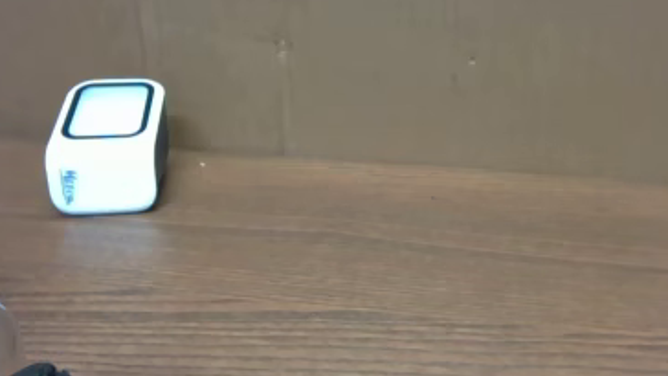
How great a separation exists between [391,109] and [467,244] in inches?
7.39

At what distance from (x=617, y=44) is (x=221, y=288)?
0.419 meters

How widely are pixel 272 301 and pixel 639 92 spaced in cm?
40.4

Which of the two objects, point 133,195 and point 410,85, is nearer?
point 133,195

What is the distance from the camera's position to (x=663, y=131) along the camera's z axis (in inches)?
22.33

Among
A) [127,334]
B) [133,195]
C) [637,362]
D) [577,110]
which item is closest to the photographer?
[637,362]

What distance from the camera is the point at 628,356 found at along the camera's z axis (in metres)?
0.361

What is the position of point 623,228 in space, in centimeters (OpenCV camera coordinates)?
(25.4, 3.6, 50.4)

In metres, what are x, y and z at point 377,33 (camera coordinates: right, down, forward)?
(0.043, -0.151, 0.581)

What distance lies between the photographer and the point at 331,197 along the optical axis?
565 mm

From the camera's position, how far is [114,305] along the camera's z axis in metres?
0.422

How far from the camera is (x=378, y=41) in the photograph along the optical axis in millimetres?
585

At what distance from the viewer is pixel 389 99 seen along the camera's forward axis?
0.608 m

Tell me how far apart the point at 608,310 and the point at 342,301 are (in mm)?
187

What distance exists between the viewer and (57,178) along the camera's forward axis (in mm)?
519

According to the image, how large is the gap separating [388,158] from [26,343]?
0.376 meters

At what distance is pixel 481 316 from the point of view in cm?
40.1

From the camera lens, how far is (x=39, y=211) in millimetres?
547

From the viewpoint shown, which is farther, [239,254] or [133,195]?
[133,195]

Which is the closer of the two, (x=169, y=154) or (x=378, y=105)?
(x=378, y=105)

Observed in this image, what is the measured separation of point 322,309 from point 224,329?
0.066 meters

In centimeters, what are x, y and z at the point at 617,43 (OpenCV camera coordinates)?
(26.8, -13.7, 54.0)

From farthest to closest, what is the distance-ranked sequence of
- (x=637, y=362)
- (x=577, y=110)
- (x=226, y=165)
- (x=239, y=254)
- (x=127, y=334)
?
(x=226, y=165) → (x=577, y=110) → (x=239, y=254) → (x=127, y=334) → (x=637, y=362)
